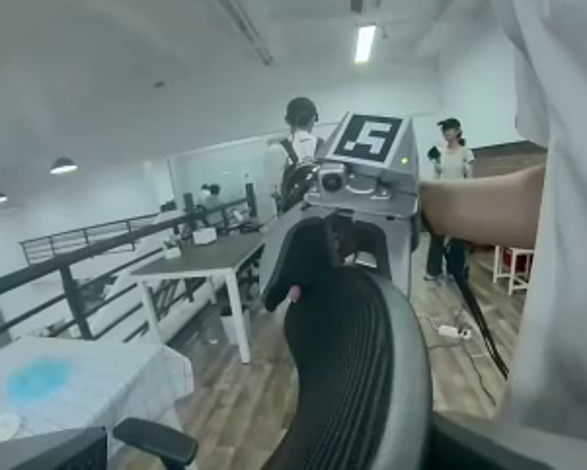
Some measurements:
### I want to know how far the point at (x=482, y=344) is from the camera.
183 centimetres

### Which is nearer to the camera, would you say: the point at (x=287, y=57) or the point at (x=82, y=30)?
The point at (x=82, y=30)

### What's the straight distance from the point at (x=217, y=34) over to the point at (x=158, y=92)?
211 centimetres

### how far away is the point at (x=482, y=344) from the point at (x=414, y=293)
98 centimetres

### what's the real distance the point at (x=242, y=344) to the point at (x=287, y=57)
503 centimetres

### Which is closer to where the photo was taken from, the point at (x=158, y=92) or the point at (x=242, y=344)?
The point at (x=242, y=344)

